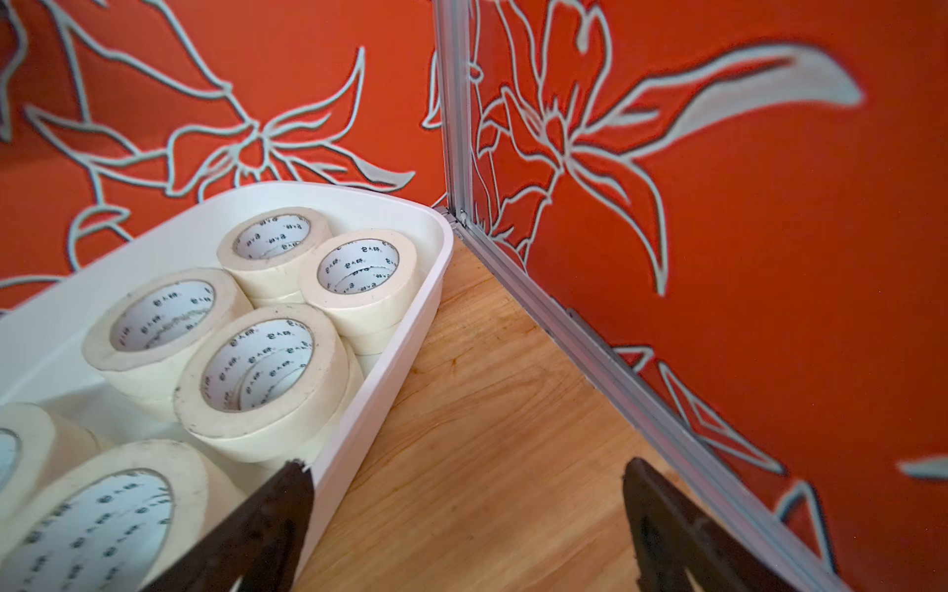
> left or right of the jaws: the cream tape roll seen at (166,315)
It's left for the cream tape roll seen at (166,315).
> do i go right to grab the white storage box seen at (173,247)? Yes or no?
No
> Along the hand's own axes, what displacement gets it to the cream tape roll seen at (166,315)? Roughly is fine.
Using the gripper's own axes, the move from the fingertips to the cream tape roll seen at (166,315) is 26 centimetres to the left, 6 centimetres down and 18 centimetres forward.
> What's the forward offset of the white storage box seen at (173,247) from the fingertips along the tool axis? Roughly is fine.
Roughly 25 centimetres.
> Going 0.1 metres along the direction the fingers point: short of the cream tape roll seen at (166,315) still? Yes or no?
Yes
